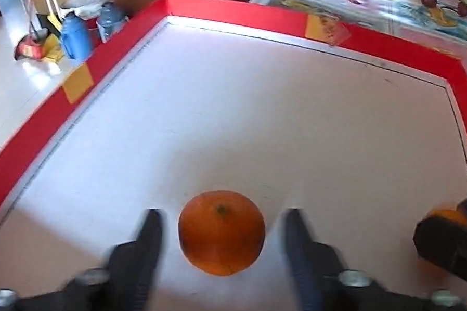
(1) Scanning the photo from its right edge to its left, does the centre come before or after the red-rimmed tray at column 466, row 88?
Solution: after
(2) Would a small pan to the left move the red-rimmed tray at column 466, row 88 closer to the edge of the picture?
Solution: yes
